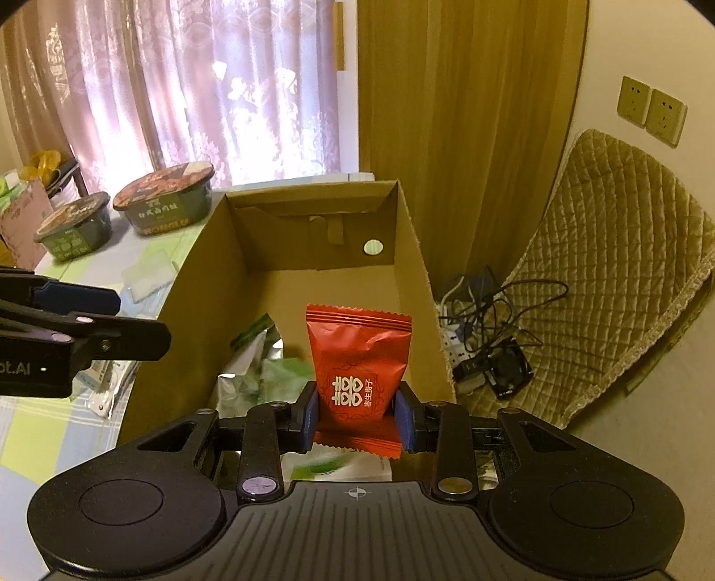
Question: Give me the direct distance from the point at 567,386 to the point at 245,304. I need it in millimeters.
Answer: Straight line: 630 mm.

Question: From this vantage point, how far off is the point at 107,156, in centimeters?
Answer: About 117.8 cm from the camera.

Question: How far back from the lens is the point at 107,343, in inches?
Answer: The point at 107,343 sits about 3.8 in away.

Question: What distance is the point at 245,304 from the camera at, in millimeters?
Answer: The camera is 412 mm from the point at 245,304.

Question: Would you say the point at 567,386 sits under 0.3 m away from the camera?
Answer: No

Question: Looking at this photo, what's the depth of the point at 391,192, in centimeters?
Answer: Its depth is about 36.9 cm.

